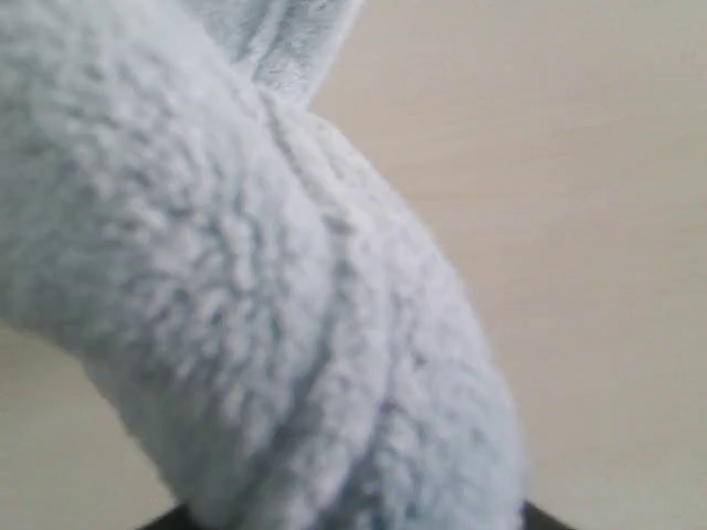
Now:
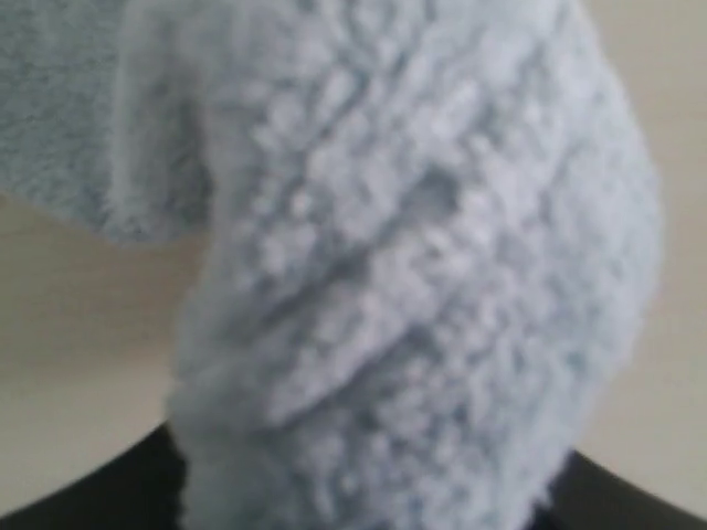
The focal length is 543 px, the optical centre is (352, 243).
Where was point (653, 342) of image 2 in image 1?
[544, 339]
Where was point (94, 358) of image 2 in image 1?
[70, 389]
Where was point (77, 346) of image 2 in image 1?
[55, 379]
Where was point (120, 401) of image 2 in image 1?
[94, 428]
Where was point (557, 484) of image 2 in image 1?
on the gripper
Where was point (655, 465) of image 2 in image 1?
[567, 450]
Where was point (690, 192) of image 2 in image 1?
[551, 212]
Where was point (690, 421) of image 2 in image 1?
[589, 407]
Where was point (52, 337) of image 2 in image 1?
[33, 373]
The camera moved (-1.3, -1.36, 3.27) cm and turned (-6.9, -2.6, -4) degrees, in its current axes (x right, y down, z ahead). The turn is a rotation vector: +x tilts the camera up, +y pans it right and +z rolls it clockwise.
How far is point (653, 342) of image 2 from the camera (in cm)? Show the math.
In image 1: (544, 339)
Lens distortion: small
Corrected for the turn = (544, 339) rotated by (6.9, 2.6, 4) degrees = (564, 288)
Disparity in x = 564 − 653 = -89 px
Pixels from centre = 564 − 352 = 212 px
Depth = (focal length × move right − pixels from centre × move ahead) ÷ disparity = (543 × (-1.3) − 212 × 3.27) ÷ (-89) = (-705.9 − 693.24) ÷ (-89) = -1399.14 ÷ (-89) = 15.7 cm
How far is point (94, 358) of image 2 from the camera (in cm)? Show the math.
In image 1: (70, 389)
Lens distortion: small
Corrected for the turn = (70, 389) rotated by (6.9, 2.6, 4) degrees = (100, 300)
Disparity in y = 300 − 358 = -58 px
Pixels from centre = 300 − 243 = 57 px
Depth = (focal length × move down − pixels from centre × move ahead) ÷ disparity = (543 × (-1.36) − 57 × 3.27) ÷ (-58) = (-738.48 − 186.39) ÷ (-58) = -924.87 ÷ (-58) = 15.9 cm
